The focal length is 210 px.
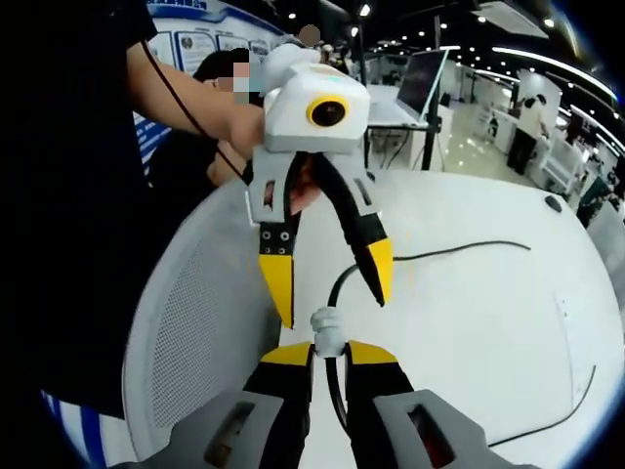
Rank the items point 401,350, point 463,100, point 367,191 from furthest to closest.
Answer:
point 463,100 > point 401,350 > point 367,191

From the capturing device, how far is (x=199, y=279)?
0.229m

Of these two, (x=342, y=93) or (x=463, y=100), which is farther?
(x=463, y=100)

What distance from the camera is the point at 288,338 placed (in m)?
0.269

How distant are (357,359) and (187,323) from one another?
0.705ft

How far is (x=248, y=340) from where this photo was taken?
25.9 centimetres

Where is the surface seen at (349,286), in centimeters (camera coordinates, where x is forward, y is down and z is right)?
(32.0, 6.9, 4.3)

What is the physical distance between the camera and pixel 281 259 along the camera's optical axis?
0.426 ft

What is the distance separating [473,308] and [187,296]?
41.7cm

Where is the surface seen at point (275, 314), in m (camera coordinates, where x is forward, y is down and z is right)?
(0.314, 0.115, -0.074)

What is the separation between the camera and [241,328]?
0.257 meters

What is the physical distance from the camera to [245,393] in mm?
53

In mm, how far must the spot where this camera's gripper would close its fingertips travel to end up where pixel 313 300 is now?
186

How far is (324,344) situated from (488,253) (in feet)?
1.339

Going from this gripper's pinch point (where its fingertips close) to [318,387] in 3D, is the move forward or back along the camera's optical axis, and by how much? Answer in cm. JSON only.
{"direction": "forward", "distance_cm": 9.3}

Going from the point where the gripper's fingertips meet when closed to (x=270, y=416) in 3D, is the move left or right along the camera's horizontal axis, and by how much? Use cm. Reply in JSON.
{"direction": "left", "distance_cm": 1.9}

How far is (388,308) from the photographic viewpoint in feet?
0.942

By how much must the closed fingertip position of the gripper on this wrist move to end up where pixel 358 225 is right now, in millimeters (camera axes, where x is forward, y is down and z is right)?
(23, -75, 23)

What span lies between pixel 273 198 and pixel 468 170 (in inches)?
111.05

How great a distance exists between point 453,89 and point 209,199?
5.735m

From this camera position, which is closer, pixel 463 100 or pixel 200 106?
pixel 200 106

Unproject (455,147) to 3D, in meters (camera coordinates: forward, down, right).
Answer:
(2.476, -1.493, 2.084)

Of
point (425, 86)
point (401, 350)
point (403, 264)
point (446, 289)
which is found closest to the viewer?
point (401, 350)

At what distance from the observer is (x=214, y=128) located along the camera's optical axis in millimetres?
192

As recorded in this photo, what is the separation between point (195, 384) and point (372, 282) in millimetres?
232

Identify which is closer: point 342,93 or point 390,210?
point 342,93

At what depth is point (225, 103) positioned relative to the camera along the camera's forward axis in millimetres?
178
